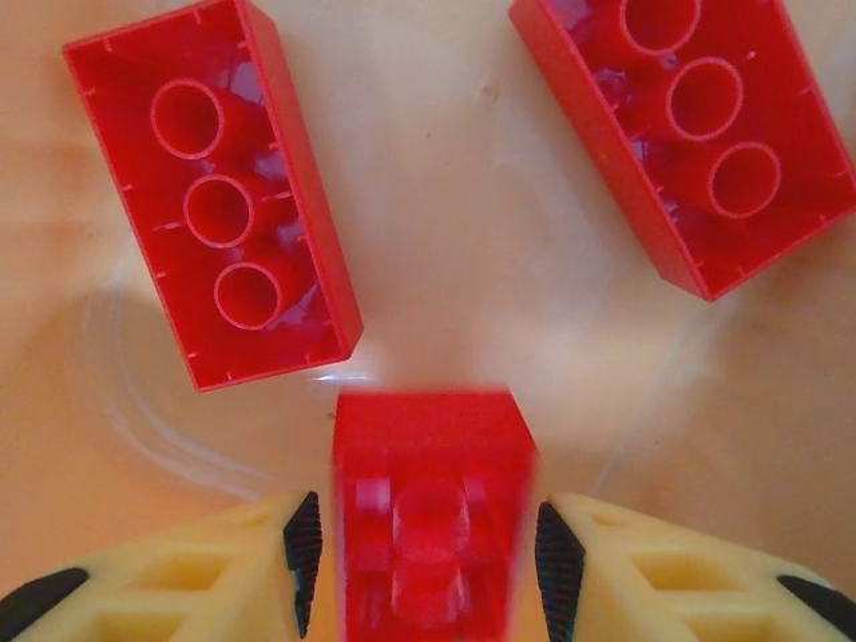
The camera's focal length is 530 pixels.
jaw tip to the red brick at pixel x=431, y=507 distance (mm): 7
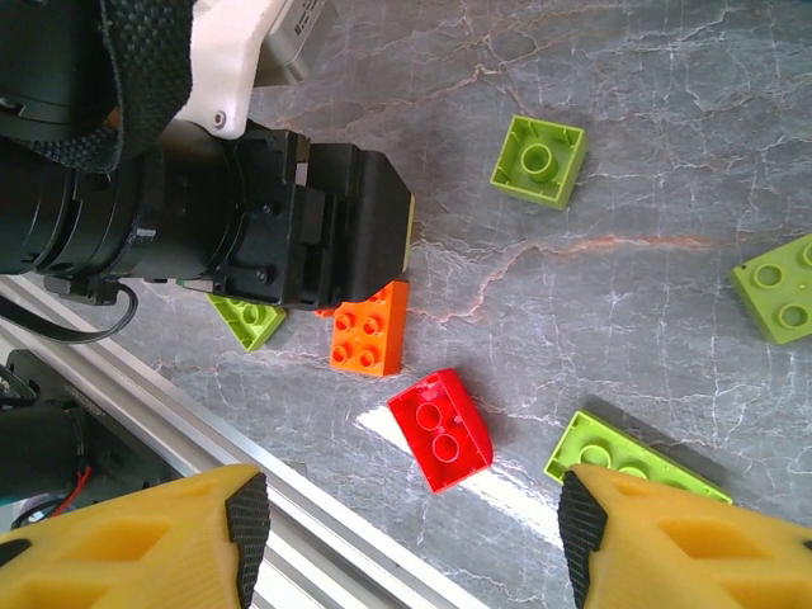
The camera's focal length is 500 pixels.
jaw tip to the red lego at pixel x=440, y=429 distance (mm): 140
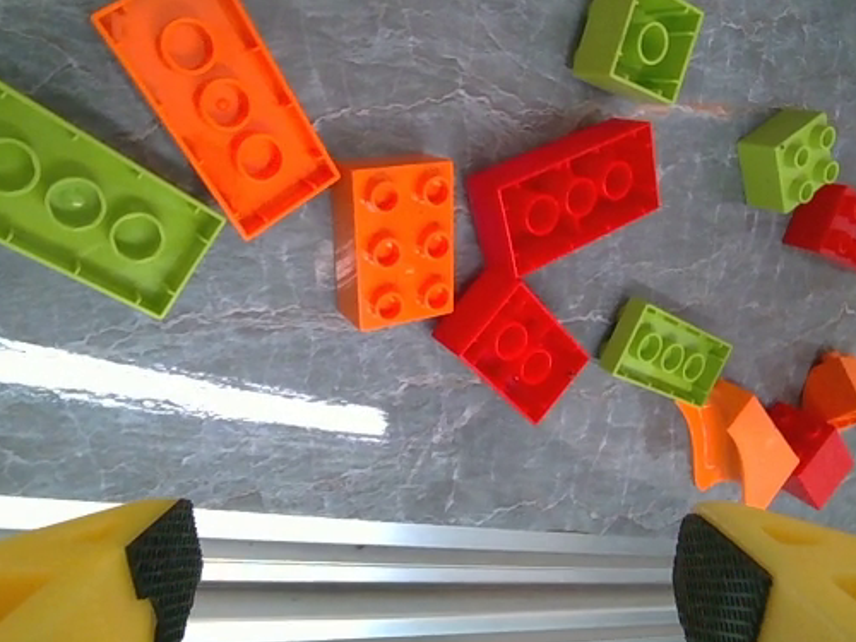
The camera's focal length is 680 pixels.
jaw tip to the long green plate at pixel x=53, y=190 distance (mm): 121
